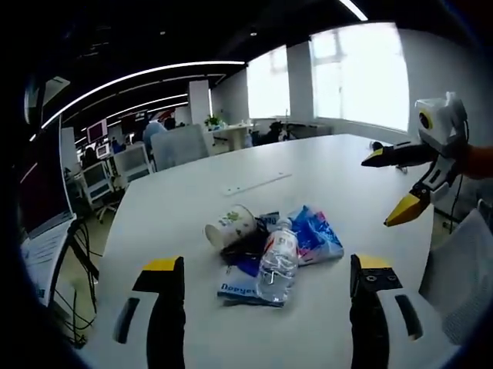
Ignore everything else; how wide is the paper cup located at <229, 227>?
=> A grasp on the paper cup located at <229, 227> requires a jaw opening of about 5.4 cm.
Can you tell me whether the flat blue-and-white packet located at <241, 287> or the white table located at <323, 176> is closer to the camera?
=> Depth-wise, of the flat blue-and-white packet located at <241, 287> and the white table located at <323, 176>, the nearer is the flat blue-and-white packet.
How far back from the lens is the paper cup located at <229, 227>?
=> The paper cup located at <229, 227> lies at roughly 27.3 cm from the camera.
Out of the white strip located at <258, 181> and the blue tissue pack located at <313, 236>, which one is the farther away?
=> Between the white strip located at <258, 181> and the blue tissue pack located at <313, 236>, the greater distance from the camera belongs to the white strip.
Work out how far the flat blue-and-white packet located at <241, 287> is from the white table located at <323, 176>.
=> The distance of the flat blue-and-white packet located at <241, 287> from the white table located at <323, 176> is about 53.0 cm.
